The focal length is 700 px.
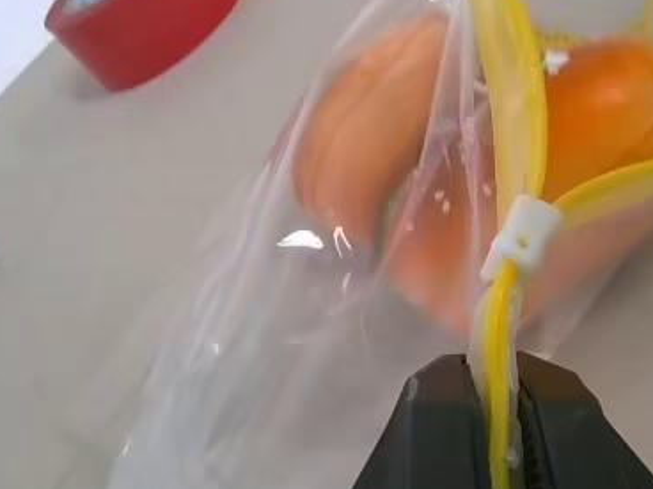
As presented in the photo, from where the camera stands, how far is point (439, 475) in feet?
0.211

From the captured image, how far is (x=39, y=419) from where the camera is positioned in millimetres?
256

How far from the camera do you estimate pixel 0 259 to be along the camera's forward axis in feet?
1.224

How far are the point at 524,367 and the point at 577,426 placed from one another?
0.040 ft

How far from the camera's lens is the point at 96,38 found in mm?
401

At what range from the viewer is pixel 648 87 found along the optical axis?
0.433ft

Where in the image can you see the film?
(249,457)

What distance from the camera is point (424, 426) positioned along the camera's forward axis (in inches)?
2.76

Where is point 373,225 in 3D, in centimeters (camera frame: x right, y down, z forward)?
(1.2, -0.5, 18.3)

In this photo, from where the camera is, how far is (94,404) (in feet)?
0.786

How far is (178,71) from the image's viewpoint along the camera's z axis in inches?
16.13

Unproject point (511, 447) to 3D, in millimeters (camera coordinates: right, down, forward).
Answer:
(20, 22, 72)

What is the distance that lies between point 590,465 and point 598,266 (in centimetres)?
9.9
